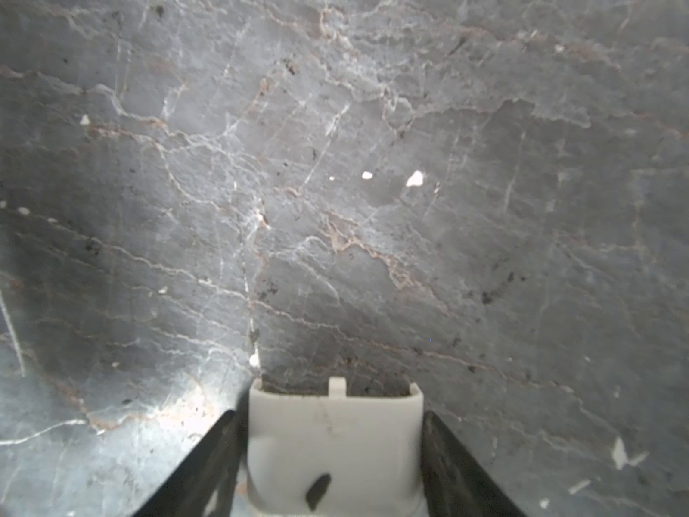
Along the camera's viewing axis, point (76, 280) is 9.2 cm out.
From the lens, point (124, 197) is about 9.4 cm away.
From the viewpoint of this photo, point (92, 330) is 9.2 cm away.
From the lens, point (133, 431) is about 9.3 cm away.
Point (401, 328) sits 9.8 cm from the camera.
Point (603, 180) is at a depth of 10.3 cm.
